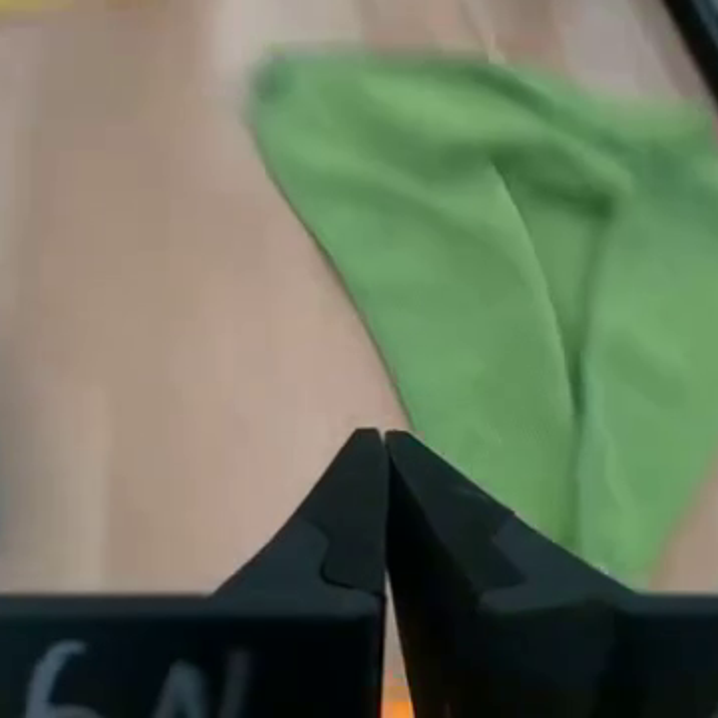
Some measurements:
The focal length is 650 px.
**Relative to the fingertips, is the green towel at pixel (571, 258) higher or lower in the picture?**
higher

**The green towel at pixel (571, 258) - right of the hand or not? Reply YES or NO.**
YES

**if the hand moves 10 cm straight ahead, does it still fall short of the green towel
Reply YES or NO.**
YES

